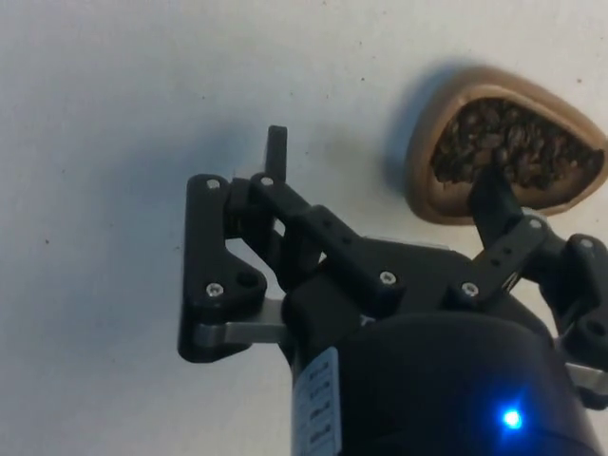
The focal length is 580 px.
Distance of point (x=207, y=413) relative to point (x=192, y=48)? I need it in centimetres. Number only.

25.3

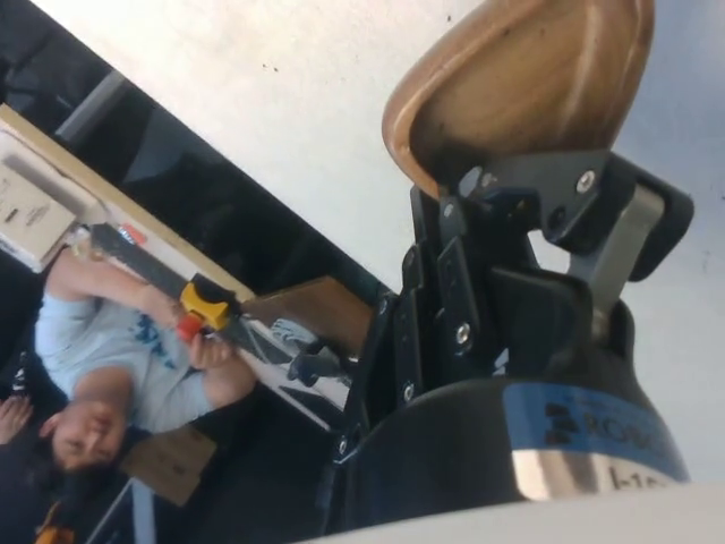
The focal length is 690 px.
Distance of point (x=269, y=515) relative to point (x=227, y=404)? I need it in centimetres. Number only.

148.7

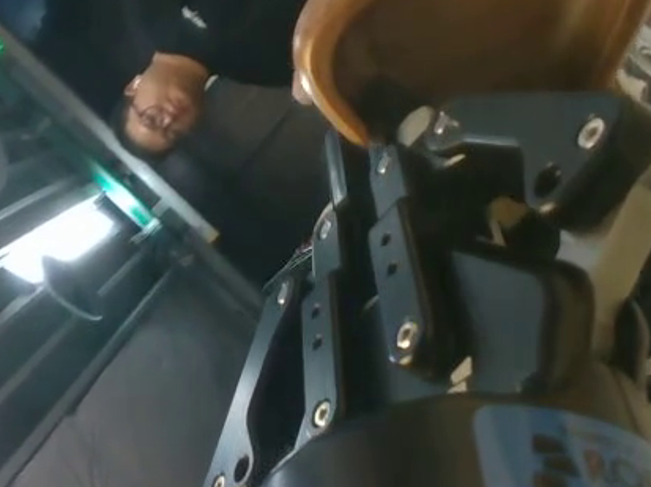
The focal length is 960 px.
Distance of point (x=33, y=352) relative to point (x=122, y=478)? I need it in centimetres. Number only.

51.4

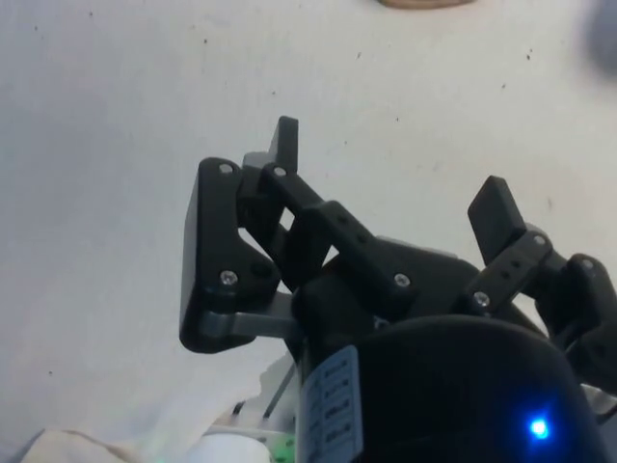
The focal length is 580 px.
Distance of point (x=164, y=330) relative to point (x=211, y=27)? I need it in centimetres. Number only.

32.9

